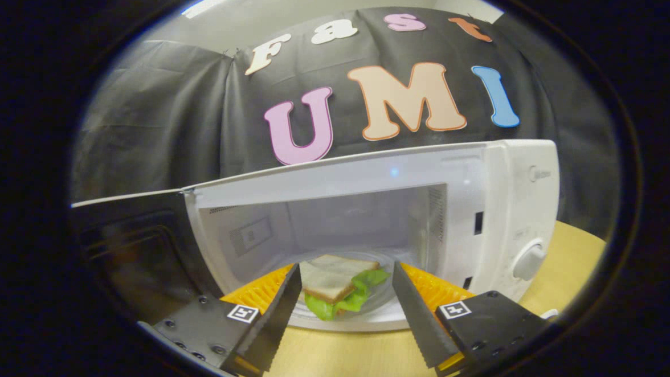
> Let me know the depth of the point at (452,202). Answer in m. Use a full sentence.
The camera sees the point at (452,202) at a depth of 0.12 metres.
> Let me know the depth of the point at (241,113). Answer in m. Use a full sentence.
The camera sees the point at (241,113) at a depth of 0.73 metres.
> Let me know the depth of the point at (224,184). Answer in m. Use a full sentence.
The camera sees the point at (224,184) at a depth of 0.17 metres.
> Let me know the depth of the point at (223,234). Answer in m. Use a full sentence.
The camera sees the point at (223,234) at a depth of 0.23 metres.
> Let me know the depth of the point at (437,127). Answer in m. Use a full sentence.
The camera sees the point at (437,127) at a depth of 0.49 metres.
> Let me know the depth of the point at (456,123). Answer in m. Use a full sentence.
The camera sees the point at (456,123) at a depth of 0.46 metres.
